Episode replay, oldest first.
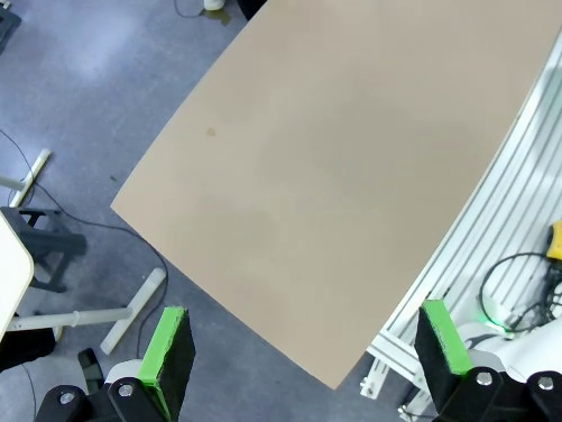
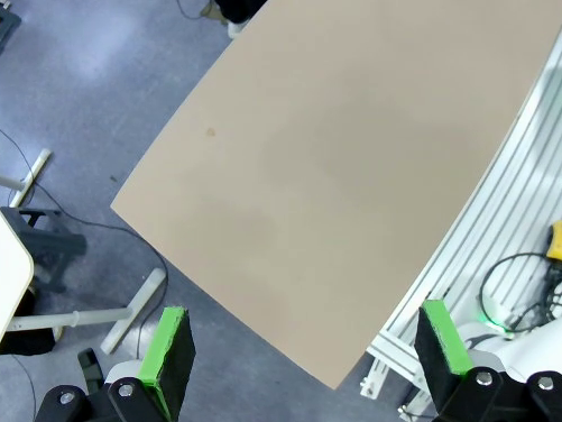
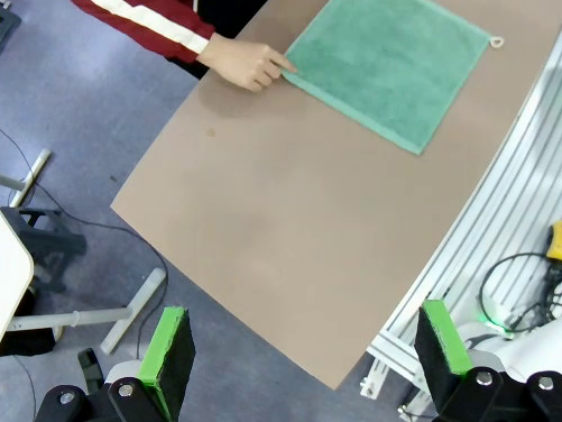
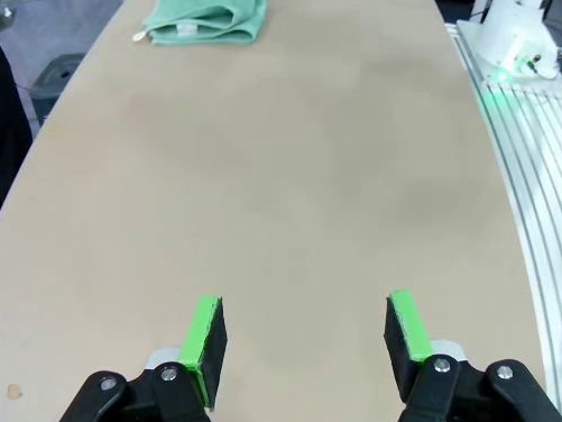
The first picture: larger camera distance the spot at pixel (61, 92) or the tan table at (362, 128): spot at pixel (61, 92)
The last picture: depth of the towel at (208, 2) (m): 0.6
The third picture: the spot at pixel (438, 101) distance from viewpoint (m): 0.7
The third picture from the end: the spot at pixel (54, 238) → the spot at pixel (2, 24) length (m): 1.8
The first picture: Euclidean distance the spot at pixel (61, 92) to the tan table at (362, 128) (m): 2.0
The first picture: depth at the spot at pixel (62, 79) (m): 2.1
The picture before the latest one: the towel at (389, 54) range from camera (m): 0.8
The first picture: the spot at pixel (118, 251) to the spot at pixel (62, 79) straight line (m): 1.1
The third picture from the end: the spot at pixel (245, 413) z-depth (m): 1.6
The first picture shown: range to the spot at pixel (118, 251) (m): 1.8
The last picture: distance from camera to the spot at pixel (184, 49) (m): 0.6
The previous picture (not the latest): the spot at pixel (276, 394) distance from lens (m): 1.6
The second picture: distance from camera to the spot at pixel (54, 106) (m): 2.1
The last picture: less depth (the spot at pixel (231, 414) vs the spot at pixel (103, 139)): spot at pixel (231, 414)
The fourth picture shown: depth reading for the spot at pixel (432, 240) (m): 0.4
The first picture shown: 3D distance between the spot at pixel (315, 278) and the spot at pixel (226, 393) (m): 1.2
